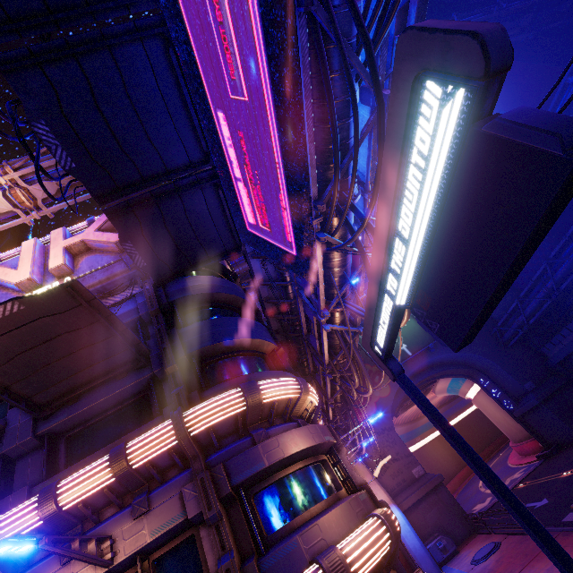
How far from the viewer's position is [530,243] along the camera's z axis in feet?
7.46

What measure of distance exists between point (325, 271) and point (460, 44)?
8.80 m

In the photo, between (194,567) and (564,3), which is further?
(564,3)

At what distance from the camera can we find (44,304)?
25.7ft

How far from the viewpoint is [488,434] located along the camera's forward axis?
61.4m

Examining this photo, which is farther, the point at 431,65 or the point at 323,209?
the point at 323,209

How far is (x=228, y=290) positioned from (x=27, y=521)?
32.2 ft

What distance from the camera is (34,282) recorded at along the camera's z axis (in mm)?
12500

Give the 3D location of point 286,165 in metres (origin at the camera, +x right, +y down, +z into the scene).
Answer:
(0.01, -3.13, 7.38)

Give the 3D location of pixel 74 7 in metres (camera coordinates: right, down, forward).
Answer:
(-5.05, -6.65, 6.84)

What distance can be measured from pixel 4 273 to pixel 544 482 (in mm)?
36801

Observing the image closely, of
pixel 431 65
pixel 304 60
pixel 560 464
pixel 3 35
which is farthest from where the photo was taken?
pixel 560 464

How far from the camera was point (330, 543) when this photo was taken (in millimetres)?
7191

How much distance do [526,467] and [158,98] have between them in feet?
141

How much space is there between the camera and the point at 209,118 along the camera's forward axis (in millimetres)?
8422

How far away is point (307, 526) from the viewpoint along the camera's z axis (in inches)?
289

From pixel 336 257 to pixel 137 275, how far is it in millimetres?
9088

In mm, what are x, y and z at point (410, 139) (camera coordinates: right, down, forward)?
(1205, -1432, 2785)

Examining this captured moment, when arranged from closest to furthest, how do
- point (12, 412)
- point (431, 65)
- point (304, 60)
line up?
1. point (431, 65)
2. point (304, 60)
3. point (12, 412)

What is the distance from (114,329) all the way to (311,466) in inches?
313

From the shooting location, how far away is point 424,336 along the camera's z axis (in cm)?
3253

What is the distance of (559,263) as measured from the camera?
2356 cm

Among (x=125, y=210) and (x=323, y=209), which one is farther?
(x=125, y=210)
